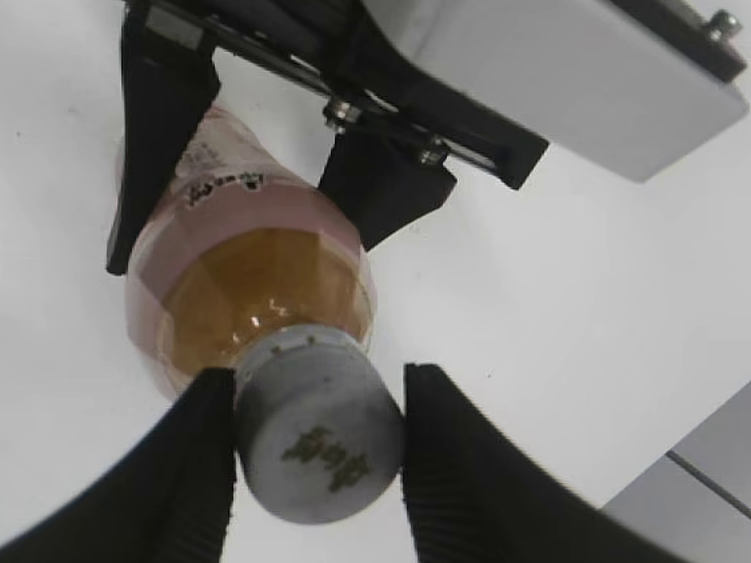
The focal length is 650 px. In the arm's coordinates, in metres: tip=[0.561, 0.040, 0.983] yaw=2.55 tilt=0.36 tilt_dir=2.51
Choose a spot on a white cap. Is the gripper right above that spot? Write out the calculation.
White cap: pixel (320, 444)
Spot straight below the gripper: (321, 417)
Gap right in the image ≈ -0.006 m
Gap up in the image ≈ 0.005 m (as if seen from straight overhead; perspective puts the point's pixel below the landing spot)
Image right, in the arm's axes = (cos(yaw), sin(yaw)) = (cos(2.55), sin(2.55)) = (-0.830, 0.558)
Image up, in the arm's axes = (-sin(yaw), cos(yaw)) = (-0.558, -0.830)
Move = gap right × image right + gap up × image up = -0.006 × (-0.830, 0.558) + 0.005 × (-0.558, -0.830) = (0.002, -0.007) m
New position = tip + move = (0.561, 0.040) + (0.002, -0.007) = (0.563, 0.033) m
Length of the move = √(0.002² + (-0.007)²) = 0.007 m
Lined up (within 0.02 m)? 0.007 < 0.02, so yes
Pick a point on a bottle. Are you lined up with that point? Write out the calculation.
Bottle: pixel (259, 270)
Spot straight below the gripper: (321, 417)
Gap right in the image ≈ -0.004 m
Gap up in the image ≈ 0.020 m
Image right, in the arm's axes = (cos(yaw), sin(yaw)) = (cos(2.55), sin(2.55)) = (-0.830, 0.558)
Image up, in the arm's axes = (-sin(yaw), cos(yaw)) = (-0.558, -0.830)
Move = gap right × image right + gap up × image up = -0.004 × (-0.830, 0.558) + 0.020 × (-0.558, -0.830) = (-0.008, -0.019) m
New position = tip + move = (0.561, 0.040) + (-0.008, -0.019) = (0.553, 0.021) m
Length of the move = √((-0.008)² + (-0.019)²) = 0.021 m
Lined up (within 0.02 m)? 0.021 ≥ 0.02, so no
